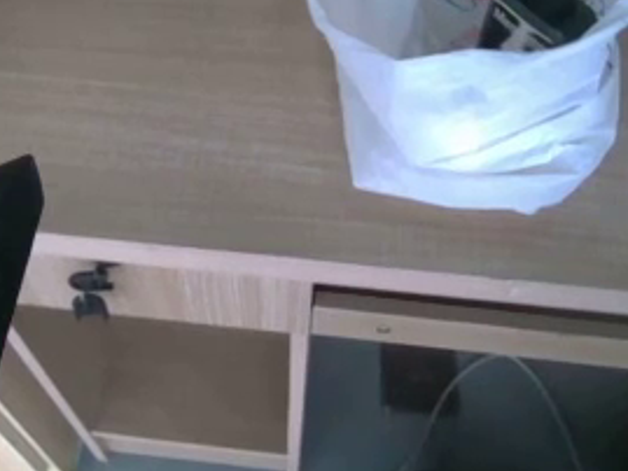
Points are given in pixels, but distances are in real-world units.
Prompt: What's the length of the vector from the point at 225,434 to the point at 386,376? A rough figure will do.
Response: approx. 11 in

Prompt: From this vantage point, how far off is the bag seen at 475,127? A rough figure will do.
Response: approx. 17 in

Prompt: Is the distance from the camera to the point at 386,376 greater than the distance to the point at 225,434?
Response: yes

